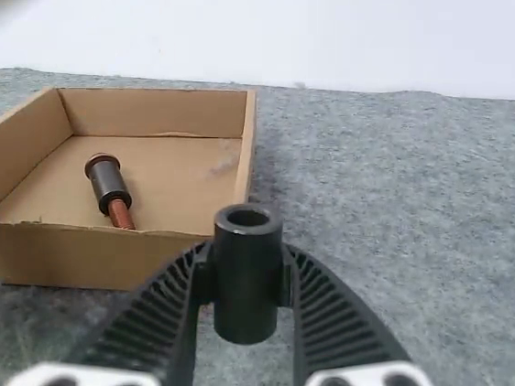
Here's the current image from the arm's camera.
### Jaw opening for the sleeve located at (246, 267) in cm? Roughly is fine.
About 2 cm.

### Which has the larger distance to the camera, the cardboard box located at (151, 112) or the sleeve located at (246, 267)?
The cardboard box.

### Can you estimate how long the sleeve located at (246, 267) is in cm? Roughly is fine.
About 4 cm.

